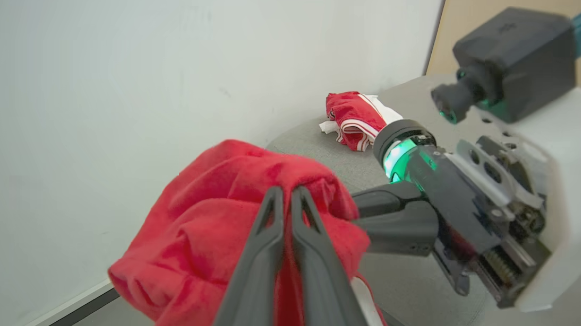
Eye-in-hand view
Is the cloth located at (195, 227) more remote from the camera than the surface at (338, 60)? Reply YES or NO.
NO
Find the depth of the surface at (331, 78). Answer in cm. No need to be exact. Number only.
96
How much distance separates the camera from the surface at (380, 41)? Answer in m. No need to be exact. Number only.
1.12
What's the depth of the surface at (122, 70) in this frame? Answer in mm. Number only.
473
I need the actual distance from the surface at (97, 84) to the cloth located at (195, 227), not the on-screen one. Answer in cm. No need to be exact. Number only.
49
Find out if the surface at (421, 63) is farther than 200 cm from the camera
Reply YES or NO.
NO
